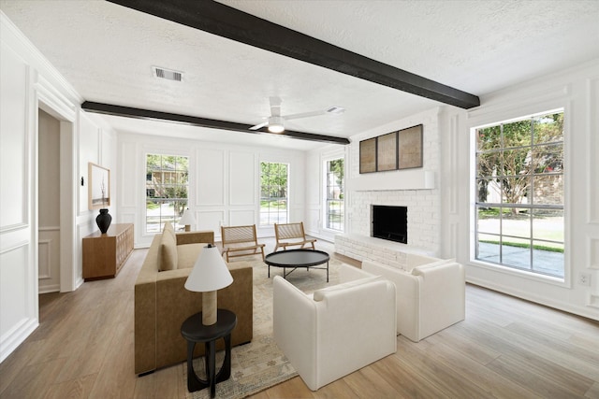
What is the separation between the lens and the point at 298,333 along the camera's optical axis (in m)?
1.86

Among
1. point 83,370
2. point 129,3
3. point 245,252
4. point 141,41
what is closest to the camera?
point 129,3

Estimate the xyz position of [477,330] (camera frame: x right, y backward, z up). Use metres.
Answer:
(1.72, -2.46, -1.26)

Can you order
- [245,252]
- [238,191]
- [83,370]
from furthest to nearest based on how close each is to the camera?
[238,191], [245,252], [83,370]

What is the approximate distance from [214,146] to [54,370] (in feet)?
18.4

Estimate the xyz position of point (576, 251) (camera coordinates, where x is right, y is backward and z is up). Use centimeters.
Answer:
(302, -278, -57)

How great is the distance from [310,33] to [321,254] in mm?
2987

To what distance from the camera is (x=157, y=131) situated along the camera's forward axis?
5.71 metres

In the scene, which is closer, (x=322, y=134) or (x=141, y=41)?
(x=141, y=41)

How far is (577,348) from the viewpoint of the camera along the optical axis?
2.18 metres

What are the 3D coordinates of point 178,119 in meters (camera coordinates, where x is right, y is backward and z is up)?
(-2.06, -4.33, 1.37)

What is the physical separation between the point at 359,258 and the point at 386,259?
70 cm

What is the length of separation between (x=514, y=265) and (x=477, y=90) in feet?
7.90

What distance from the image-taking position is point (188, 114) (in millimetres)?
4352

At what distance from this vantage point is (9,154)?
2.13 m

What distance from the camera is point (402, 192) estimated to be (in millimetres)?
4703

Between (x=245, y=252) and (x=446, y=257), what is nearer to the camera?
(x=446, y=257)

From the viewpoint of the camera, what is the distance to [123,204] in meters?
5.88

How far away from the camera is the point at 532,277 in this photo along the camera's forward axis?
10.2 feet

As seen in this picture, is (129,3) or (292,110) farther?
(292,110)

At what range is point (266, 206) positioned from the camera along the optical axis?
771cm

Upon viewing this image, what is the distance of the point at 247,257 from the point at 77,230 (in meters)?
2.67

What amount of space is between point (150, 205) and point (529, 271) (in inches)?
285
